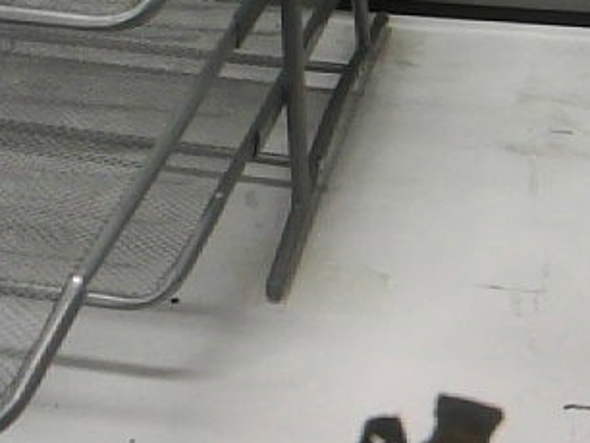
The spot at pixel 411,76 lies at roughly 61.7 centimetres from the camera.
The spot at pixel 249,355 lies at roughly 44.1 centimetres from the camera.
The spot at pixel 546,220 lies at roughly 49.7 centimetres from the camera.
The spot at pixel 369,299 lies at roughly 46.2 centimetres from the camera.
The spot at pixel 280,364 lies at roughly 43.4 centimetres from the camera.
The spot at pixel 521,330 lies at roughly 43.8 centimetres from the camera.
